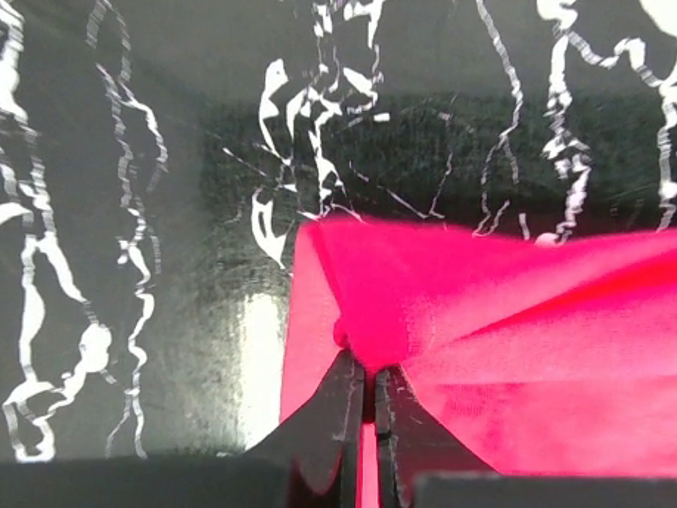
Depth estimate for pixel 332,95, please.
[A] 16 inches [B] 9 inches [C] 5 inches [D] 3 inches
B
Tell me if pixel 350,191 is nearer to the camera than 4 inches.
[A] No [B] Yes
A
Estimate depth: pixel 339,186.
[A] 9 inches [B] 5 inches
A
How far from the camera would you say pixel 390,96 is?
[A] 9 inches [B] 18 inches [C] 5 inches
A
Measure the straight-line distance from pixel 339,186 to pixel 81,67.
[A] 20 inches [B] 4 inches [C] 9 inches
B
Range to pixel 201,392?
[A] 6 inches [B] 10 inches
B
